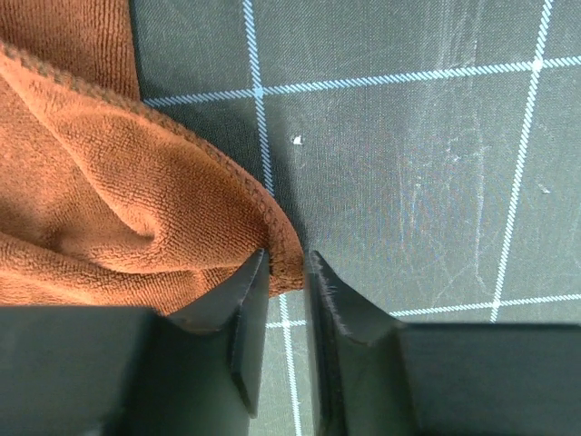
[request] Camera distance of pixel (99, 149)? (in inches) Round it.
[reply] Around 5 in
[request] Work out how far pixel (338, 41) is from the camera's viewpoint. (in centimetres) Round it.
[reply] Around 13 cm
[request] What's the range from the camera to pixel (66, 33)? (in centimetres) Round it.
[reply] Around 12 cm
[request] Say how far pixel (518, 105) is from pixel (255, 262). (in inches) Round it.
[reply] Around 5 in
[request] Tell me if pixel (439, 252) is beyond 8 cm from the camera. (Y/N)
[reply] Y
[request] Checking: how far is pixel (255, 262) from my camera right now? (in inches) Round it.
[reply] Around 5 in
